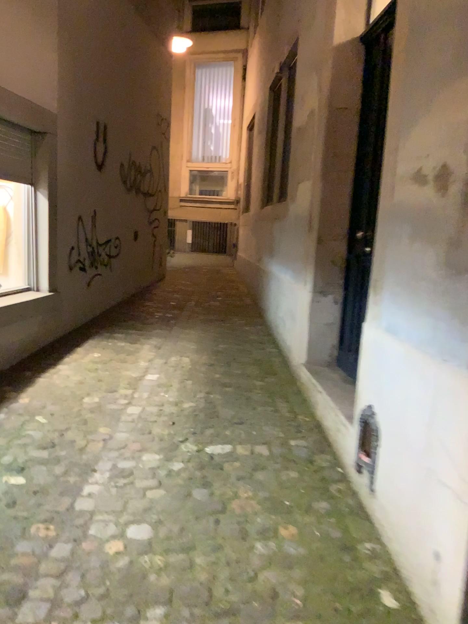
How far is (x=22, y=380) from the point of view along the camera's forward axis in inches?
128

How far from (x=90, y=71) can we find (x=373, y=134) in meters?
2.49

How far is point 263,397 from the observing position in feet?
10.6

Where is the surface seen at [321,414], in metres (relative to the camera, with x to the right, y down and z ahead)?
(0.49, 0.61, 2.87)

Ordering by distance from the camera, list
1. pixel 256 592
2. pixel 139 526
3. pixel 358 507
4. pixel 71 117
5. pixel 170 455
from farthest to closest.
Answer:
pixel 71 117
pixel 170 455
pixel 358 507
pixel 139 526
pixel 256 592

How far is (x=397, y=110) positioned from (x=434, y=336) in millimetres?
935

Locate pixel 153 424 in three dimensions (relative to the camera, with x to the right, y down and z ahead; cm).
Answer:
(-43, 64, 277)

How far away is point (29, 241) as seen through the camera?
396cm

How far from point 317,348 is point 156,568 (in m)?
1.86

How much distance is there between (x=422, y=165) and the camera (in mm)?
1768

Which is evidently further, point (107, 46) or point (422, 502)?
point (107, 46)

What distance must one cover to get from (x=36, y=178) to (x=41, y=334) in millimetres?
1112

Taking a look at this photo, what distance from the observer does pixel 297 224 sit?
161 inches

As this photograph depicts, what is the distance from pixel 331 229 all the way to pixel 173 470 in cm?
171

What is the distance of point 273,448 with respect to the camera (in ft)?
8.41

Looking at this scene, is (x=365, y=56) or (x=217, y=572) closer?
(x=217, y=572)

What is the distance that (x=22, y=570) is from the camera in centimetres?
170

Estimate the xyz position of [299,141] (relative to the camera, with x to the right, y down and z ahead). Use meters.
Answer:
(0.59, -1.44, 4.53)

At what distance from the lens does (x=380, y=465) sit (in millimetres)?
2057

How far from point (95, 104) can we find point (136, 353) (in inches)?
85.6

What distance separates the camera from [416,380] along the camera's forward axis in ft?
5.67

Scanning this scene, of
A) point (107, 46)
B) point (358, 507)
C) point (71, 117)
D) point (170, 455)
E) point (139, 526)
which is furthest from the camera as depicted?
point (107, 46)

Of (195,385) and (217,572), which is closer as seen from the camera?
(217,572)
